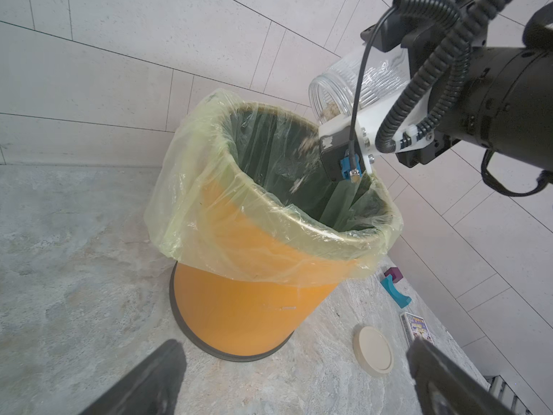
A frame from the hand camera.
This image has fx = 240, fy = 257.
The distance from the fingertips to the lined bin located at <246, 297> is 17.4 cm.
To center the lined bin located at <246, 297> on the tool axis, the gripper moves 5.5 cm to the left and 10.6 cm down.
